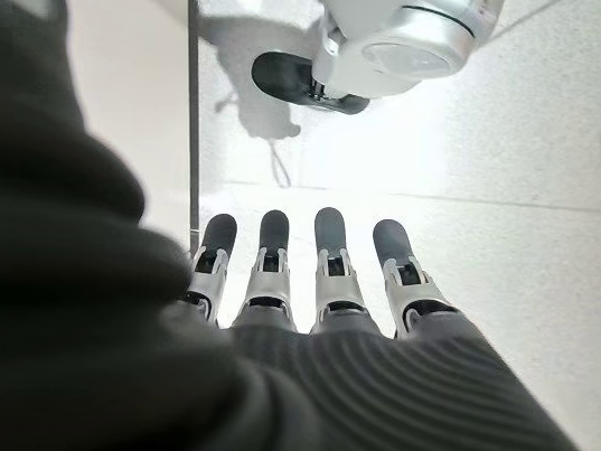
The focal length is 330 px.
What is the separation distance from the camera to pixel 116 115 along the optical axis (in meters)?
0.299

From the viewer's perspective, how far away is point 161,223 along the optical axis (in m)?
0.417

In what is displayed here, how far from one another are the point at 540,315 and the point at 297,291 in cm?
38.2

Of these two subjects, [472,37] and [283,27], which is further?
[283,27]

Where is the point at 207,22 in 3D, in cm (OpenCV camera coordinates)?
(-13.8, -30.1, 48.4)

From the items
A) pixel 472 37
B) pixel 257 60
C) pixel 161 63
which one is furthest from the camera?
pixel 257 60

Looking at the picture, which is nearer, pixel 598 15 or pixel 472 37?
pixel 472 37

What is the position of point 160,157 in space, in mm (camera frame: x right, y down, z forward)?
(-170, -83, 391)

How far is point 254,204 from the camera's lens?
54.6cm

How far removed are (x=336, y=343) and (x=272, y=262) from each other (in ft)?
0.161

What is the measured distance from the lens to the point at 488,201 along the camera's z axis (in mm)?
527

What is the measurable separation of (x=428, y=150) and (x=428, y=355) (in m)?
0.497

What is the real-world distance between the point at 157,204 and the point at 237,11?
31.1 centimetres

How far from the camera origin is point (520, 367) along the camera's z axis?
0.576 metres

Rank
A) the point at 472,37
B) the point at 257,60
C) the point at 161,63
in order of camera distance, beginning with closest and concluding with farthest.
1. the point at 472,37
2. the point at 161,63
3. the point at 257,60

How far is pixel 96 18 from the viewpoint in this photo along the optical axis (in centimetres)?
25.9

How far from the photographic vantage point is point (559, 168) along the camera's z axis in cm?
50.9

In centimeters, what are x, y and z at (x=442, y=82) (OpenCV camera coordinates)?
(20.1, -20.4, 49.5)

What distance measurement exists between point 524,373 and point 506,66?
47.9 cm

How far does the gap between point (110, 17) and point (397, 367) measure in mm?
347

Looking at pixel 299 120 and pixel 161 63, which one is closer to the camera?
pixel 161 63

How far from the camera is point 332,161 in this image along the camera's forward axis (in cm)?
52.8

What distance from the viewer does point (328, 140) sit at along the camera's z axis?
20.51 inches
